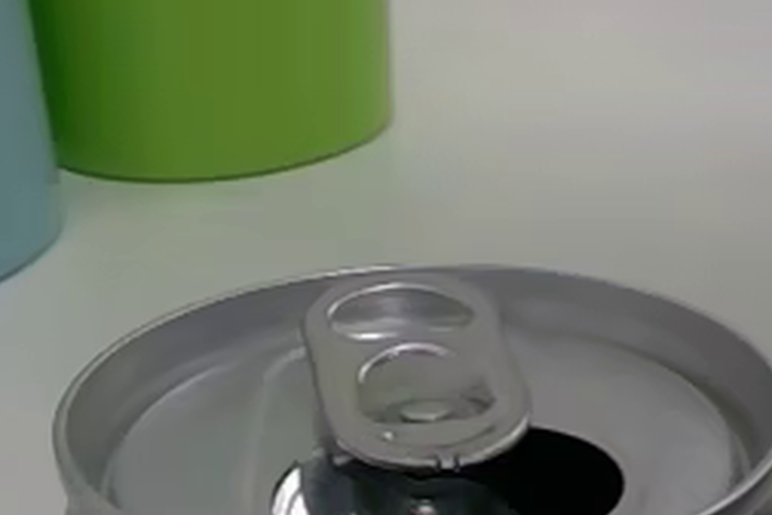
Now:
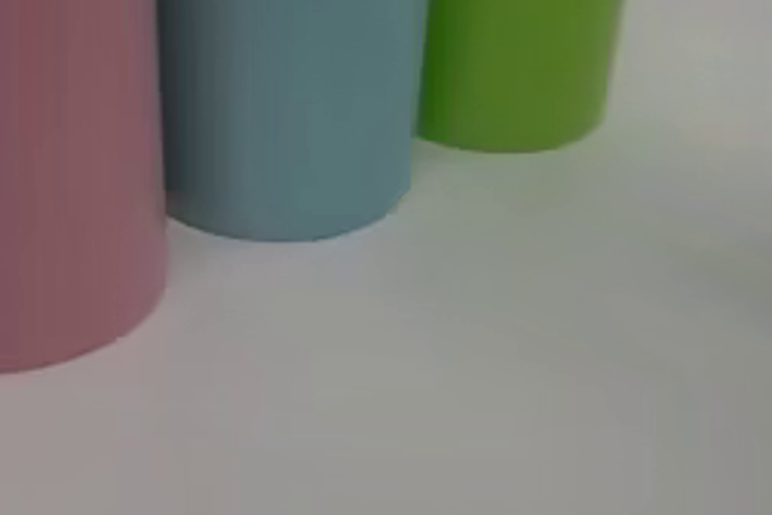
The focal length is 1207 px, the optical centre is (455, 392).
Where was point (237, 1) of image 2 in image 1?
out of view
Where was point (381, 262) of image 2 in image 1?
out of view
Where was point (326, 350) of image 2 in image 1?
out of view
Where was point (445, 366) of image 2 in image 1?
out of view
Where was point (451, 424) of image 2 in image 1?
out of view
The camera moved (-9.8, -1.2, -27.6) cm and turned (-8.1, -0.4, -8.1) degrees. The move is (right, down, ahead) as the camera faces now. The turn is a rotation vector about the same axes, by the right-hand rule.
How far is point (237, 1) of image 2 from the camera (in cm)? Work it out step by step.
In image 1: out of view, so can't triangulate
Depth by eye: about 54.1 cm
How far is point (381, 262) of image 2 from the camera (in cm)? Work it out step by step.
In image 1: out of view, so can't triangulate
Depth by eye: about 61.7 cm
